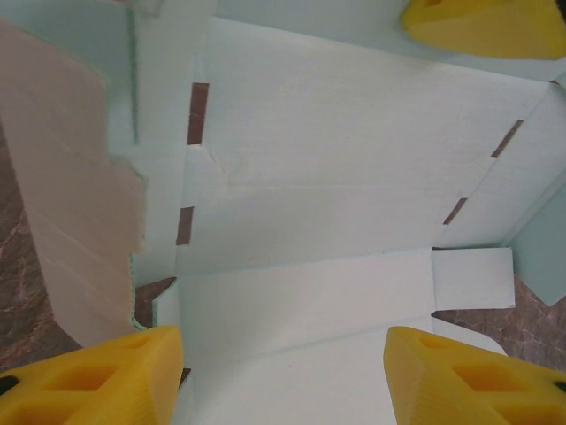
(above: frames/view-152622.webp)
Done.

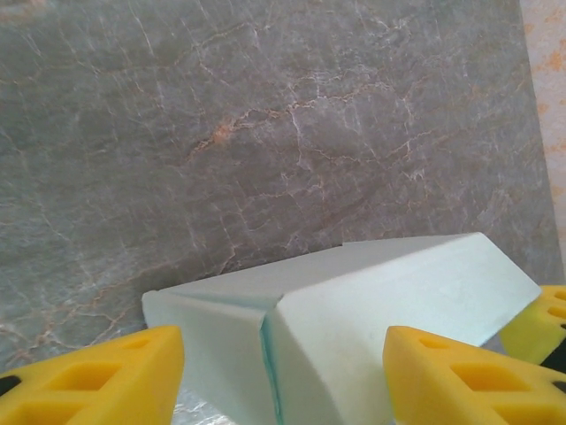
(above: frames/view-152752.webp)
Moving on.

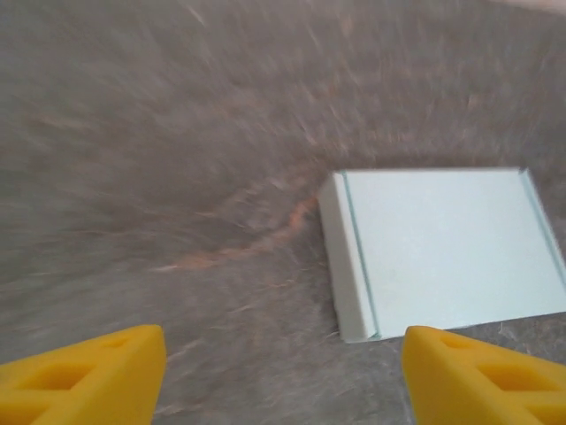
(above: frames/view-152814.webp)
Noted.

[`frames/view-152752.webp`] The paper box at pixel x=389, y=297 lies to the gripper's right.
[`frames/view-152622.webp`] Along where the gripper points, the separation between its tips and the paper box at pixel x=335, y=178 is 6.3 cm.
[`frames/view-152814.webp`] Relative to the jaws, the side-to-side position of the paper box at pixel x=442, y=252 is 9.9 cm to the right.
